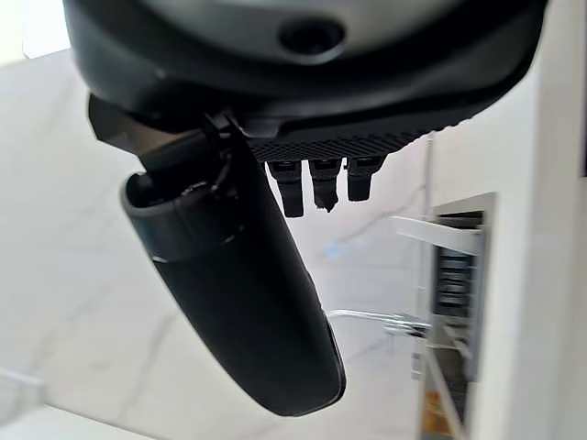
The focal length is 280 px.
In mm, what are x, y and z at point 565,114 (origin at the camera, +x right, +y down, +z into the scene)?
(258, -108, 256)

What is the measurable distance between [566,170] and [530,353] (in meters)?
0.181

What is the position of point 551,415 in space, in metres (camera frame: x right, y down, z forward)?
(0.276, 0.198, 0.285)

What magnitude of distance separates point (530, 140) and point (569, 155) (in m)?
0.035

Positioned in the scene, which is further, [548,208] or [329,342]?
[548,208]

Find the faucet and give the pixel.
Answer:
(383, 318)

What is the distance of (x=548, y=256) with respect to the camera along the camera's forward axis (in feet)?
0.868

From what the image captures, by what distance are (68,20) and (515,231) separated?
34.9 cm

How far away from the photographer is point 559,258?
0.262 m

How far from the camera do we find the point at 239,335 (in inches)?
3.14

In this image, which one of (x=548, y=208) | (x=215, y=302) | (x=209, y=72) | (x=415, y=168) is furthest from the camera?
(x=415, y=168)

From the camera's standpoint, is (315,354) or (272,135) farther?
(315,354)

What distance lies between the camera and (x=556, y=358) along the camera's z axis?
0.271 metres

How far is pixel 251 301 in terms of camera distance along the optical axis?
2.99 inches

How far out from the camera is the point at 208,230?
0.211 feet

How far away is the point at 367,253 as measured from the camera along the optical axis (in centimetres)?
84.0

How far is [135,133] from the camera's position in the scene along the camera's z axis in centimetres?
5.8

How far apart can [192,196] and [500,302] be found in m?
0.342
